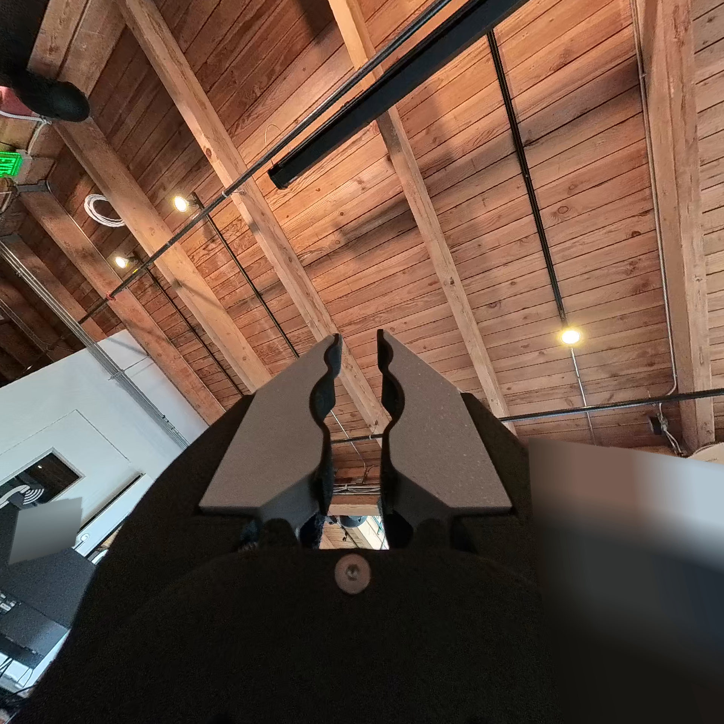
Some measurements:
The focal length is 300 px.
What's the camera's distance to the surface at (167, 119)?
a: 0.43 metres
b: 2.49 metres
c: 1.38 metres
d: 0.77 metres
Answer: b: 2.49 metres
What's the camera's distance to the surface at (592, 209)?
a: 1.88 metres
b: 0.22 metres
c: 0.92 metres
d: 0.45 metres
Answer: a: 1.88 metres
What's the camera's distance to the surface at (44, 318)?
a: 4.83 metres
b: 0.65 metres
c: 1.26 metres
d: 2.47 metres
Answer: a: 4.83 metres
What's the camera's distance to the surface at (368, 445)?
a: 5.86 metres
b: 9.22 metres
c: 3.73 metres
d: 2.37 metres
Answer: c: 3.73 metres
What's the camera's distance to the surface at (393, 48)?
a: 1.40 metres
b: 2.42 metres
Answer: a: 1.40 metres
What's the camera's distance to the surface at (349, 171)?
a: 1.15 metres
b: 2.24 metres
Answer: b: 2.24 metres
